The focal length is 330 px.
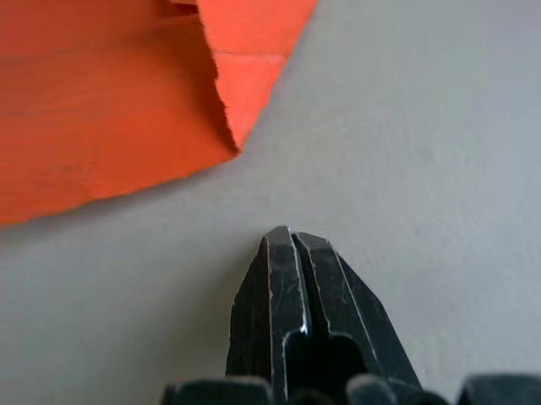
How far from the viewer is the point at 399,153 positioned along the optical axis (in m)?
0.123

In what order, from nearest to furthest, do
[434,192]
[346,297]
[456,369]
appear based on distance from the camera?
[346,297] < [456,369] < [434,192]

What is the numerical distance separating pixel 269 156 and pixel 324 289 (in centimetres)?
6.5

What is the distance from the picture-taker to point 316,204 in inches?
4.48

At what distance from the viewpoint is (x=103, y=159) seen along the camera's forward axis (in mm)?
106

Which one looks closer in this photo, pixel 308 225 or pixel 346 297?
pixel 346 297

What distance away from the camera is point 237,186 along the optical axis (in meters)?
0.114

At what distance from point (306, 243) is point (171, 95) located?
3.10 inches

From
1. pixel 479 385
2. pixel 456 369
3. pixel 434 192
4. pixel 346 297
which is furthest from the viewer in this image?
pixel 434 192

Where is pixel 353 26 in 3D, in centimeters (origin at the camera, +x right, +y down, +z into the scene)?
(3.7, -7.7, 14.5)

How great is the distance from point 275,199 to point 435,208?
2.20 inches

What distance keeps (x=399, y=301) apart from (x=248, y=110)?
0.268 feet

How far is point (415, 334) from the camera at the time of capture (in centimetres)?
9.7

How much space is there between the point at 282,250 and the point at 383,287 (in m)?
0.045

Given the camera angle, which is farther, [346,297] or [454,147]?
[454,147]

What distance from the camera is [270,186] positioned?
4.53 inches

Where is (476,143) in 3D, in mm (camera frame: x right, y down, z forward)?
(79, -22, 126)

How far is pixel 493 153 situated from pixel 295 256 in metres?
0.098

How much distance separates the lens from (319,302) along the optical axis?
6.2 cm

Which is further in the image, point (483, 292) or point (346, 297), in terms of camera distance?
point (483, 292)

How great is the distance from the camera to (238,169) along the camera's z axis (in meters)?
0.116

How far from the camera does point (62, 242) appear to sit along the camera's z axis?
10.4cm

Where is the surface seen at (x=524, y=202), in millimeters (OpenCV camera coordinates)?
(91, 0, 117)
